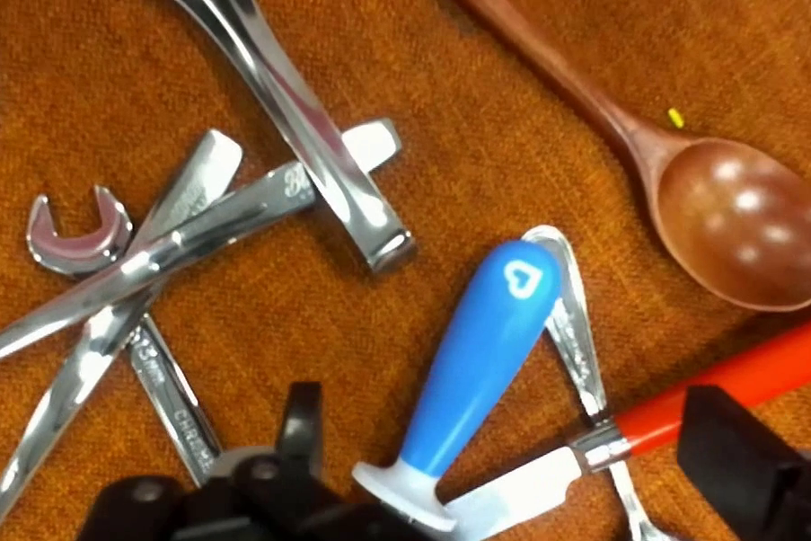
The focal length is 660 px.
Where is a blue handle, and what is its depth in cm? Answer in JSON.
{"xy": [504, 308], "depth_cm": 19.5}
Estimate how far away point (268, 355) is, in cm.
20.3
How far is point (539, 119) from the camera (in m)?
0.206
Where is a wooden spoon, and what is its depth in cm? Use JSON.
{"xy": [744, 223], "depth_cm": 20.3}
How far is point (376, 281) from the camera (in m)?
0.205
